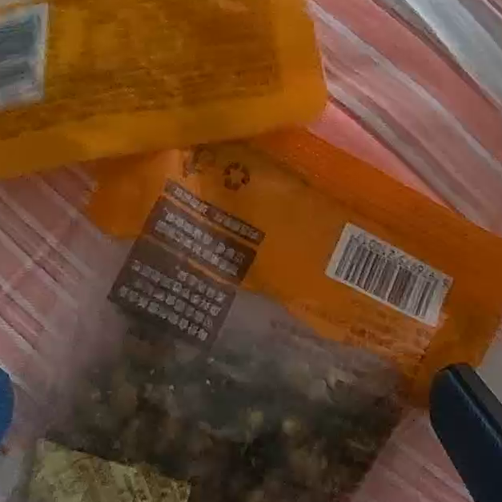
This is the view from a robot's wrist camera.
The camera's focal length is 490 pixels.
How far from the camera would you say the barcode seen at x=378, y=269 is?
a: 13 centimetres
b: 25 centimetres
a
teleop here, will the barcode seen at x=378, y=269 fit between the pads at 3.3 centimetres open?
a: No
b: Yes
b
